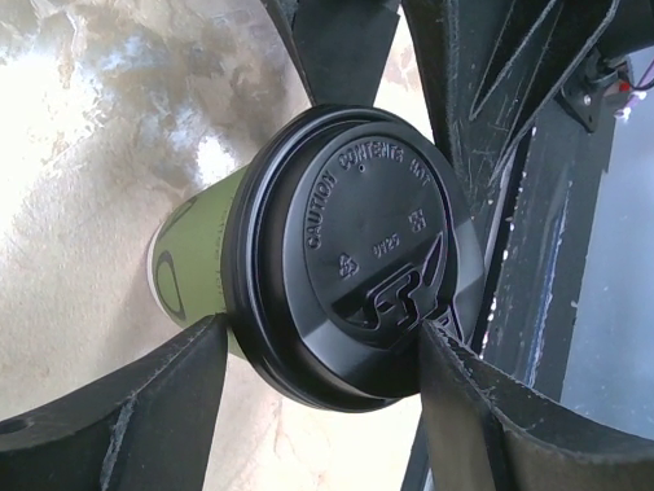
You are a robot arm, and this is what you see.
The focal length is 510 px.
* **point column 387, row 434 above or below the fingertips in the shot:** below
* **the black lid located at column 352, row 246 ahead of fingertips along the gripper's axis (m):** 0.009
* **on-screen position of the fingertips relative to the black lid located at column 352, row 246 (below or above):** below
